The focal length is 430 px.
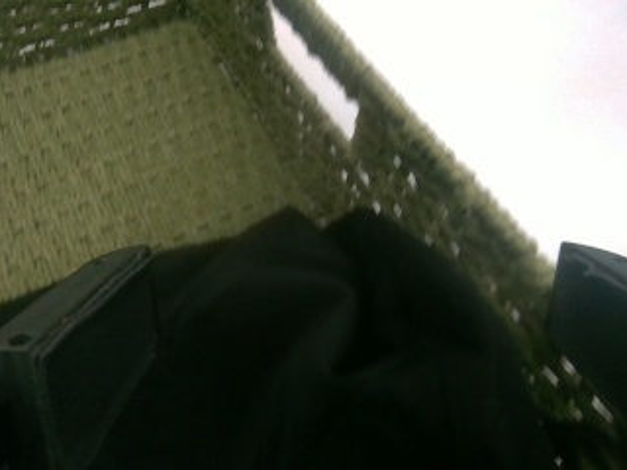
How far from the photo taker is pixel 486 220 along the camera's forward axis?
122mm

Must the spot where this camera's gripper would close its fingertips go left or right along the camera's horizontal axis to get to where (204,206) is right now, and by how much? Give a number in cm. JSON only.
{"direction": "left", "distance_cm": 7.1}

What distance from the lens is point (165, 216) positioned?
0.241 meters

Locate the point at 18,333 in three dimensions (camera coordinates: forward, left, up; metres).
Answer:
(0.057, 0.040, -0.014)

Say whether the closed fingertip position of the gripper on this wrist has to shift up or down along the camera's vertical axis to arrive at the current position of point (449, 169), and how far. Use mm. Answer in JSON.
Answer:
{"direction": "up", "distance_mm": 27}

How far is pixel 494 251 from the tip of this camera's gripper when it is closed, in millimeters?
46

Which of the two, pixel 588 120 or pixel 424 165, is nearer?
pixel 424 165

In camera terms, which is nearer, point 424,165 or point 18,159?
point 424,165

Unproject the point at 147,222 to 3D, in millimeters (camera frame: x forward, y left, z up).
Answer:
(238, 93, 7)

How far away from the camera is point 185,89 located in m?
0.288

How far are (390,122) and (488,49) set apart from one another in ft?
0.821

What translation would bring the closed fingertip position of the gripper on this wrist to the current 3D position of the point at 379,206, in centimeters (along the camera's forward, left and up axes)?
(6.6, -1.9, 1.9)

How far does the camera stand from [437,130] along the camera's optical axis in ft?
0.951

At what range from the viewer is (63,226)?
233mm

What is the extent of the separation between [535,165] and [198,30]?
25.7 centimetres

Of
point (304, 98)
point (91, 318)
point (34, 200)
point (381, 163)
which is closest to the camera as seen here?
point (91, 318)

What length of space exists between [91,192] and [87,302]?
204 mm

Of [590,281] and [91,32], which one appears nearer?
[590,281]

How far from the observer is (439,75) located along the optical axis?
0.316m

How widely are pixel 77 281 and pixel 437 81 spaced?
300 mm

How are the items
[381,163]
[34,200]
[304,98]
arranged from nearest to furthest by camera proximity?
[381,163] → [304,98] → [34,200]

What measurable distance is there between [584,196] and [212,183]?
233 millimetres

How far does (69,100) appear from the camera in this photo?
27.7cm

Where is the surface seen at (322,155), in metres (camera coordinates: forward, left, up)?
(0.213, -0.004, 0.040)

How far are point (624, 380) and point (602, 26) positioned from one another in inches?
15.42

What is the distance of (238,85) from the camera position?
0.290 meters

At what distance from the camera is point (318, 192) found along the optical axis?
0.234 metres
